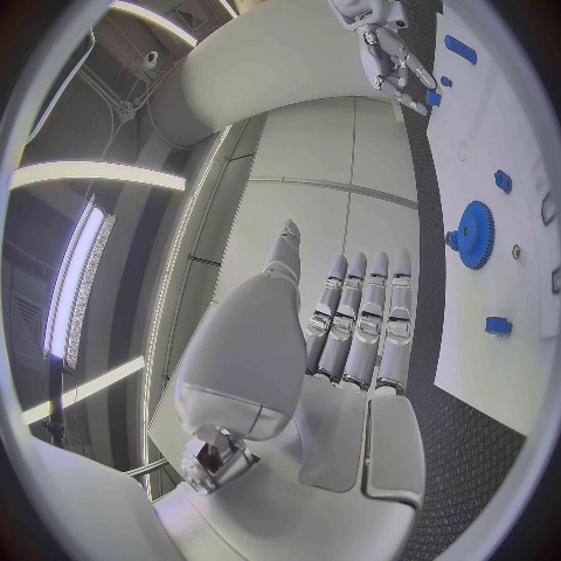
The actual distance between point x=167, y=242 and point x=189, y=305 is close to 1.9 ft.
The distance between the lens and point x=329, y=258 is 2.8 ft.
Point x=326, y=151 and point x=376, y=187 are 1.3 ft apart.
